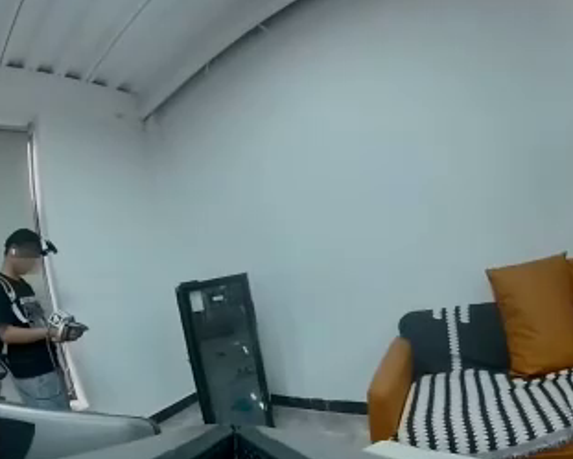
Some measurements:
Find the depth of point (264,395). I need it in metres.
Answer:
Estimated at 1.3 m.
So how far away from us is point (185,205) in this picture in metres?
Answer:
Around 2.3 m.
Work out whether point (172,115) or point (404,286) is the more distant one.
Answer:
Point (172,115) is further away.
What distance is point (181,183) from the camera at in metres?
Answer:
Looks like 2.3 m.
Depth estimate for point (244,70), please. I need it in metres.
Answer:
Approximately 2.0 m.
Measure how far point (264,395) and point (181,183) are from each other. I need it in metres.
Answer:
Looks like 1.8 m.
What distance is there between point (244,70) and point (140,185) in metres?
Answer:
My estimate is 1.3 m.
